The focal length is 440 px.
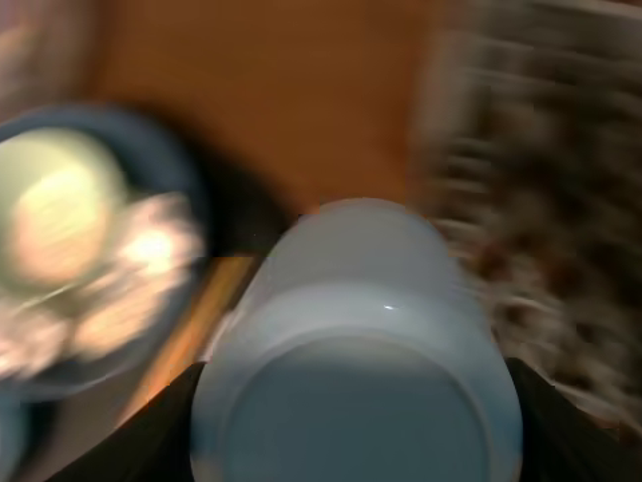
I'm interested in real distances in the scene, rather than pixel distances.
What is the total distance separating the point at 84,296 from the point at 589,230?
381mm

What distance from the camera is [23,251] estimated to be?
345 millimetres

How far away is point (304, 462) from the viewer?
0.078 metres

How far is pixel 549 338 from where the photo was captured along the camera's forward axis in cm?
30.1

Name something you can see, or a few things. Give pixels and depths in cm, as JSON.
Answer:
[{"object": "cup", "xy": [356, 322], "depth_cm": 7.5}]

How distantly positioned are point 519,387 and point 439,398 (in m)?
0.027

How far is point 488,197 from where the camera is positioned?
324 mm

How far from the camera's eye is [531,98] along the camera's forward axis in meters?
0.328

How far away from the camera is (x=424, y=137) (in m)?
0.344

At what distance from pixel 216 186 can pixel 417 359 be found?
0.308 m

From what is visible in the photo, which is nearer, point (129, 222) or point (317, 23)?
point (129, 222)

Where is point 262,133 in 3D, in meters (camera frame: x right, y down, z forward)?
(-0.047, -0.089, 0.363)

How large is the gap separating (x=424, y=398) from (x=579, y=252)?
11.58 inches

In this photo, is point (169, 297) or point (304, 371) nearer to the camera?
point (304, 371)

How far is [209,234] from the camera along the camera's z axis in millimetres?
347

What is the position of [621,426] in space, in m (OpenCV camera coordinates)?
(0.212, 0.131, 0.287)

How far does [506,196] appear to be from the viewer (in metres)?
0.322

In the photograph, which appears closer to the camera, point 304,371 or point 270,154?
point 304,371
